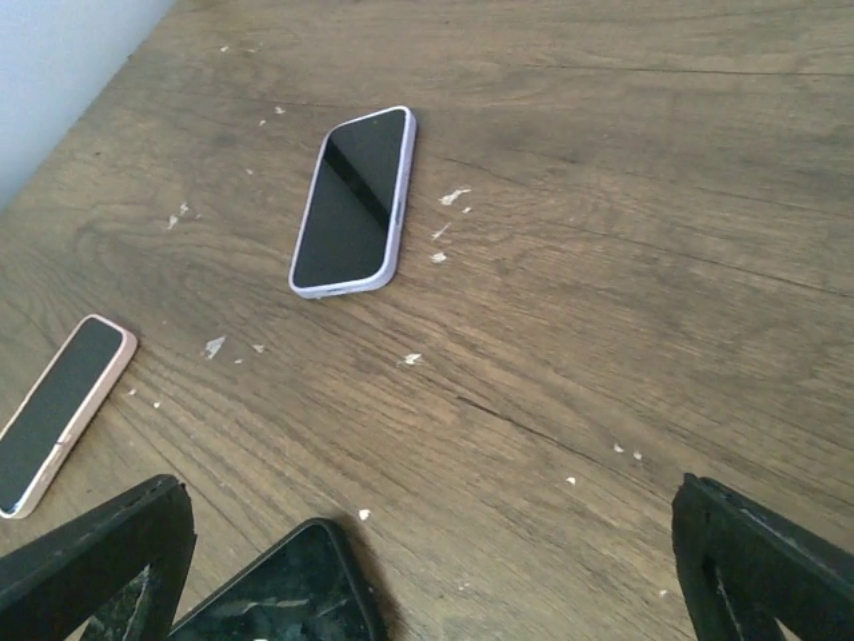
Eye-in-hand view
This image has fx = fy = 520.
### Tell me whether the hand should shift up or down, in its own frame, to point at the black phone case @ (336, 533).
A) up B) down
B)

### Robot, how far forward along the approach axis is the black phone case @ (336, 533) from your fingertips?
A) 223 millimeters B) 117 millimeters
B)

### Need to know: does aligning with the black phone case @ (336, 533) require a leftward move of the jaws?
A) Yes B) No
A)

